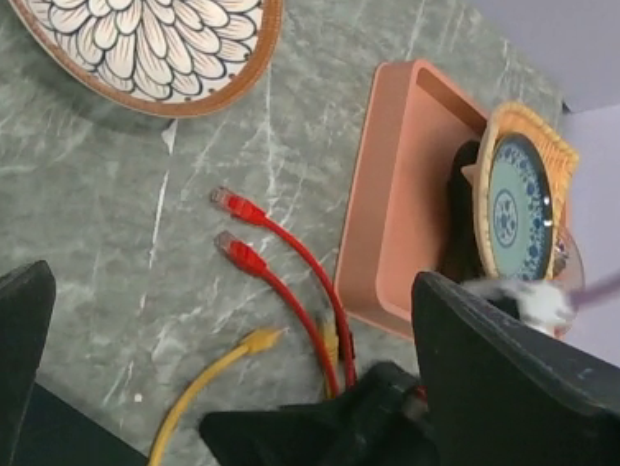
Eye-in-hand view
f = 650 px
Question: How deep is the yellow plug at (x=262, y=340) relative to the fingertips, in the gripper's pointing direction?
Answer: Approximately 124 millimeters.

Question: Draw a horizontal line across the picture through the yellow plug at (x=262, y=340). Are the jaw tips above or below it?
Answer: Above.

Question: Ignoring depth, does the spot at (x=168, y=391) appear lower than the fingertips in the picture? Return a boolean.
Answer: True.

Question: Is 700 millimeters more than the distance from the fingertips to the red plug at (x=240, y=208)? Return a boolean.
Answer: True

